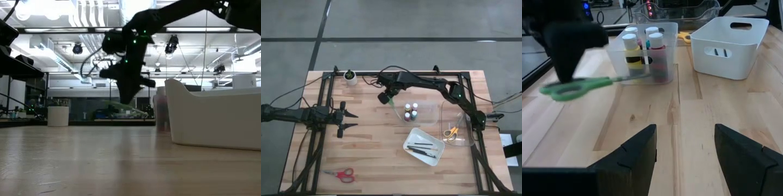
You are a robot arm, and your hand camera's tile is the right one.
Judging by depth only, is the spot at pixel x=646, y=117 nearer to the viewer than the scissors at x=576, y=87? No
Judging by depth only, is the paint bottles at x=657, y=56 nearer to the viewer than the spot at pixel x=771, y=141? No
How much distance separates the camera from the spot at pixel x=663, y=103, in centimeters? Looks like 33.2 centimeters.
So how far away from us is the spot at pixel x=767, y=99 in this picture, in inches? I'd estimate 11.8 inches.
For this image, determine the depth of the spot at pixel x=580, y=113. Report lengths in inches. Maybe 13.5 inches.
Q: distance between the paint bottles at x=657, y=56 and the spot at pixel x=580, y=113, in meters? 0.181 meters or so.
